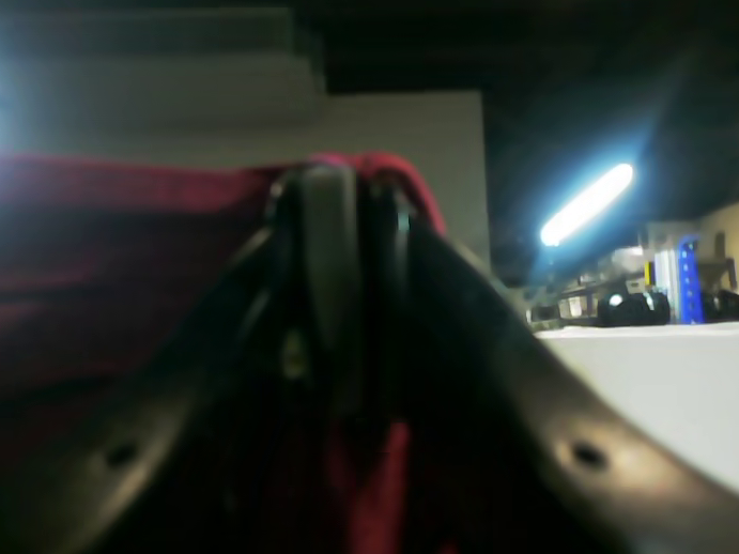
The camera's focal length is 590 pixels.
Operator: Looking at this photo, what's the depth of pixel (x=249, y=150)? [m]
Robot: 3.874
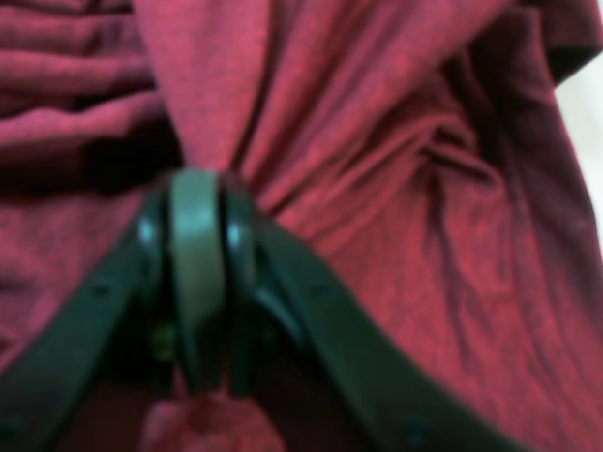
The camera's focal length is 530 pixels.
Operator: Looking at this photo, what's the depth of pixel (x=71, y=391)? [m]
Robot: 0.058
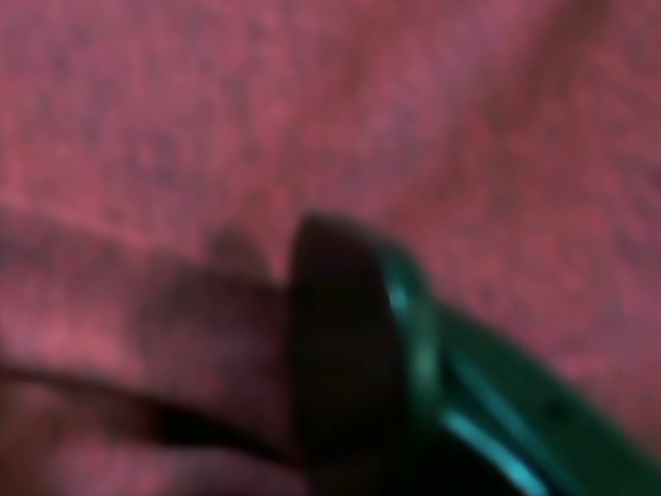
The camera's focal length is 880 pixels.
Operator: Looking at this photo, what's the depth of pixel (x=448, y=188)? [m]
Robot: 0.139
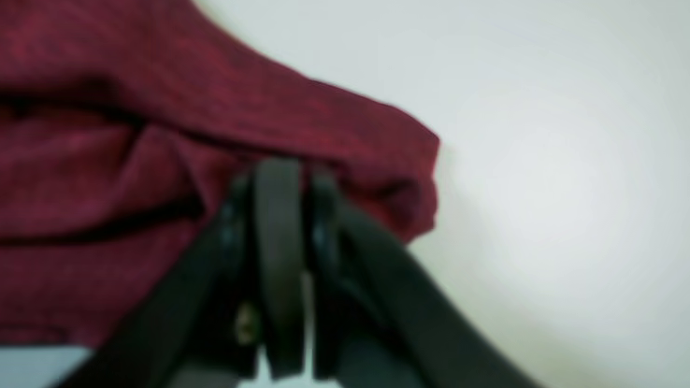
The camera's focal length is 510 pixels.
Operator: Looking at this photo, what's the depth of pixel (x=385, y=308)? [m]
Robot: 0.072
